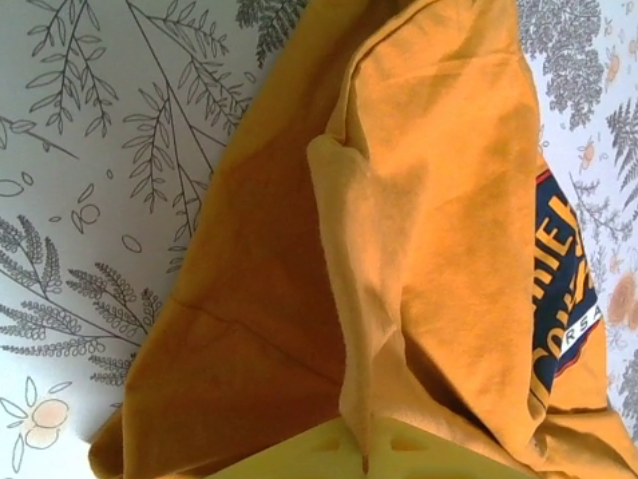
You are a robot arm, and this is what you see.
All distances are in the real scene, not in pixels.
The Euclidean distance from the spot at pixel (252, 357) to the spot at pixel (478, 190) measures 0.125 m.
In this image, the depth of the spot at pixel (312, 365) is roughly 0.210 m.
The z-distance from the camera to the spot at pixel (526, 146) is 0.241 m.
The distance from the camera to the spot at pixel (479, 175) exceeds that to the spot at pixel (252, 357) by 0.035 m.
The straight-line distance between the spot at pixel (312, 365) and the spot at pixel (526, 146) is 0.142 m.
